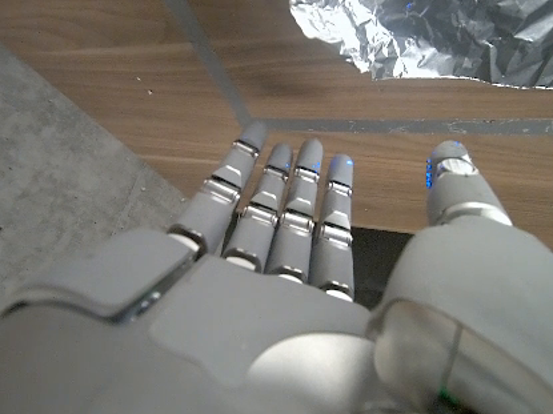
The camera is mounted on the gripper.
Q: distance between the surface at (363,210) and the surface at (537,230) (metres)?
~0.230 metres

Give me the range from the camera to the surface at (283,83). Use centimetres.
~25.7 centimetres

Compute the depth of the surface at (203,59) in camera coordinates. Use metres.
~0.261 metres

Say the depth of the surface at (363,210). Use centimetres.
~43.8 centimetres

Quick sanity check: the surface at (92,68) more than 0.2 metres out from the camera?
yep

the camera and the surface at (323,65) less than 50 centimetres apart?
yep

